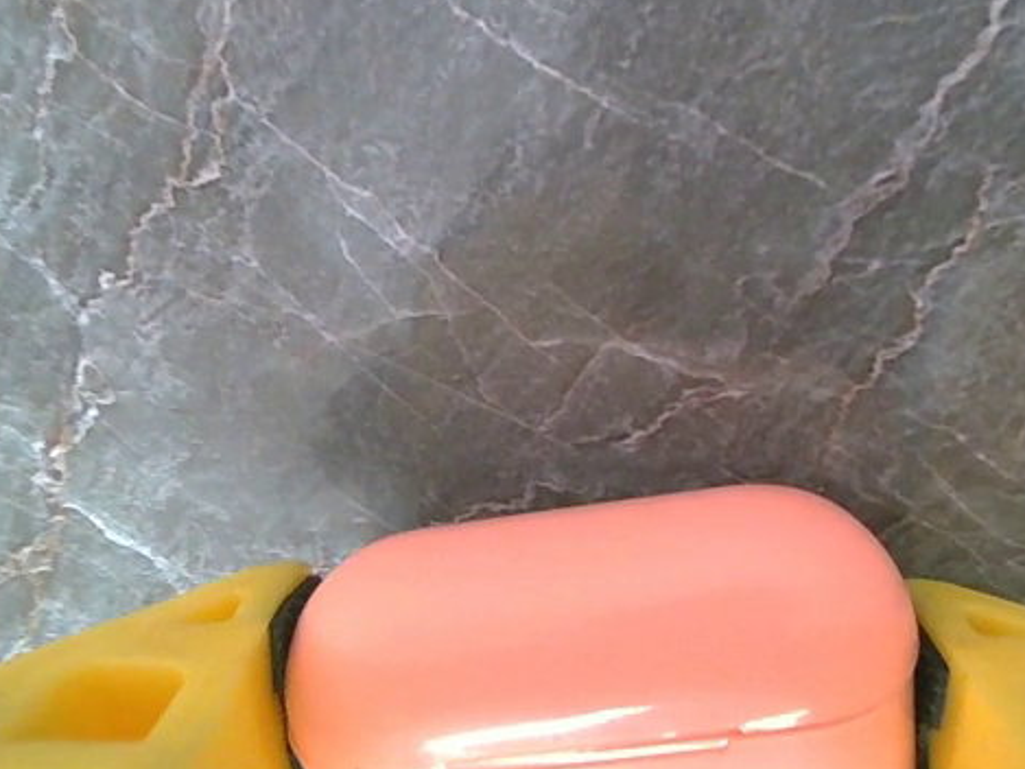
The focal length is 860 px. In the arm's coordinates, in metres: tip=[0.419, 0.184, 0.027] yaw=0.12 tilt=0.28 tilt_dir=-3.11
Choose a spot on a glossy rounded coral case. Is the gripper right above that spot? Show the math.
Glossy rounded coral case: pixel (606, 656)
Where the gripper would land: (617, 617)
Error right in the image: about 0.005 m
Error up in the image: about 0.014 m (measured parallel to the ground, though from here the point appears below the landing spot)
Image right, in the arm's axes = (cos(yaw), sin(yaw)) = (cos(0.12), sin(0.12)) = (0.993, 0.120)
Image up, in the arm's axes = (-sin(yaw), cos(yaw)) = (-0.120, 0.993)
Move = error right * image right + error up * image up = 0.005 * (0.993, 0.120) + 0.014 * (-0.120, 0.993) = (0.003, 0.015) m
Goal = tip + move = (0.419, 0.184) + (0.003, 0.015) = (0.422, 0.199) m
Length of the move = sqrt(0.003^2 + 0.015^2) = 0.015 m
Lined up (within 0.02 m)? 0.015 < 0.02, so yes
